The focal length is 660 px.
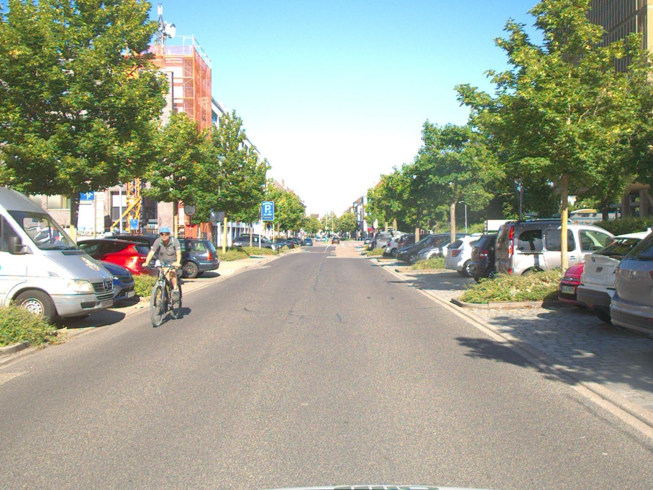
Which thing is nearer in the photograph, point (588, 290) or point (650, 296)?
point (650, 296)

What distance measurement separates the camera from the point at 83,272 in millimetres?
11564

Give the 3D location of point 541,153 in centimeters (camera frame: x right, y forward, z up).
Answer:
(490, 1483, 198)

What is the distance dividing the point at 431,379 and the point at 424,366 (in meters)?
0.74

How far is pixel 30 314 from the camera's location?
33.7 ft

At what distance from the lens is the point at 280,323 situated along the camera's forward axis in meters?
11.6

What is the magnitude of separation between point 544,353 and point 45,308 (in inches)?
320

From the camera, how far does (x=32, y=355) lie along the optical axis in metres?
9.22

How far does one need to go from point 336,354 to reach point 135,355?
2.70 meters

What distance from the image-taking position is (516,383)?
22.3 feet

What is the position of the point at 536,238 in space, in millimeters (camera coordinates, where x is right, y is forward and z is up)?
(5364, 16660, 158)

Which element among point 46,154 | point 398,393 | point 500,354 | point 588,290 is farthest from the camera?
point 46,154

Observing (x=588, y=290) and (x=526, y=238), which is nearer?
(x=588, y=290)

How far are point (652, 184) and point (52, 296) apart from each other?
24.5 m

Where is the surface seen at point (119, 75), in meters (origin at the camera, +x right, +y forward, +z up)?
(-5.11, 16.48, 4.00)

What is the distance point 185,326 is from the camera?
37.5 ft

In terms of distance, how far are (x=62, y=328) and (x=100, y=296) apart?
0.93 m

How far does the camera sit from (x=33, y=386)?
278 inches

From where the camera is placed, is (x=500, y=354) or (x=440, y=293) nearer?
(x=500, y=354)

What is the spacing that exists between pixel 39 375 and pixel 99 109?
13.2 metres

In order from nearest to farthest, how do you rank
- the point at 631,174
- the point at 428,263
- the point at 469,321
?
the point at 469,321 < the point at 428,263 < the point at 631,174

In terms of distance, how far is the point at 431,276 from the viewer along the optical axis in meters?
23.5

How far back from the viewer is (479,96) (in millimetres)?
15452
